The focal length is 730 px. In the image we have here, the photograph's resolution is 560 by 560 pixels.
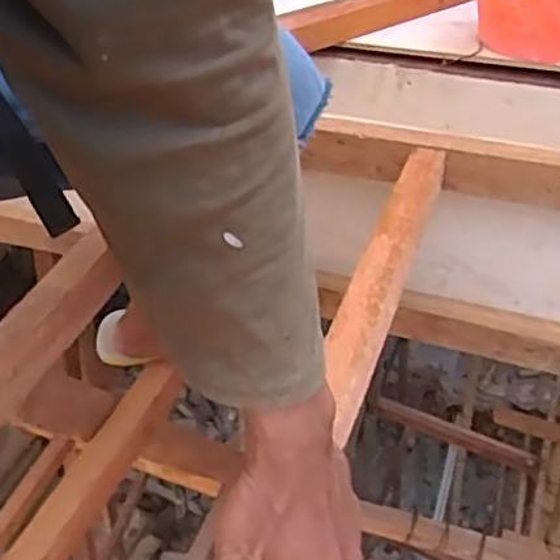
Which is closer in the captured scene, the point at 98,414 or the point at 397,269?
the point at 397,269

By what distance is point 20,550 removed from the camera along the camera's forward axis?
0.76 metres

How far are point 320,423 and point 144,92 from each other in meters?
0.21

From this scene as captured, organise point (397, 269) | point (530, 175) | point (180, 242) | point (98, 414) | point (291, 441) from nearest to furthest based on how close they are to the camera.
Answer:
point (180, 242) < point (291, 441) < point (397, 269) < point (530, 175) < point (98, 414)

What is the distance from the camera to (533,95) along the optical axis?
36.42 inches

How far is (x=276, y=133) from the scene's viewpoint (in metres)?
0.34

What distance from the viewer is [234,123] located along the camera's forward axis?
1.056 feet

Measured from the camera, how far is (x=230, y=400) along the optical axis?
397mm

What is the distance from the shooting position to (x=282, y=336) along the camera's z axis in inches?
14.89

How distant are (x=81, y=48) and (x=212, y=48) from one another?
5.3cm

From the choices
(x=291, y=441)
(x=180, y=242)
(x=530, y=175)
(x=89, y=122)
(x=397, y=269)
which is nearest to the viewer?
(x=89, y=122)

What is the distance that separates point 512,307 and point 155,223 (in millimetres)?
650

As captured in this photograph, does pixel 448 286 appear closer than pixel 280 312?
No

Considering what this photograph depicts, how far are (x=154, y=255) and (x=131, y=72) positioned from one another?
0.10 m

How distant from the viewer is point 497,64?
0.92 metres

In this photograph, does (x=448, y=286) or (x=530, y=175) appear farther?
(x=448, y=286)

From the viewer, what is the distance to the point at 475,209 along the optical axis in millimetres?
860

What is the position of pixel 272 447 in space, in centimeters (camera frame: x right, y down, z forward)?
(-0.4, 8.8, 40.1)

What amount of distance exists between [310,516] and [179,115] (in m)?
0.23

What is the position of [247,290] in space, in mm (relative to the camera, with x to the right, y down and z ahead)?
(-16, 4, 360)

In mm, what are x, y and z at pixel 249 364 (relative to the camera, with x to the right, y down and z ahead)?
(-15, 42, 381)

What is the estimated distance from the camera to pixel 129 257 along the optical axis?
36.4 centimetres

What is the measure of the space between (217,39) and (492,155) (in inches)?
20.67
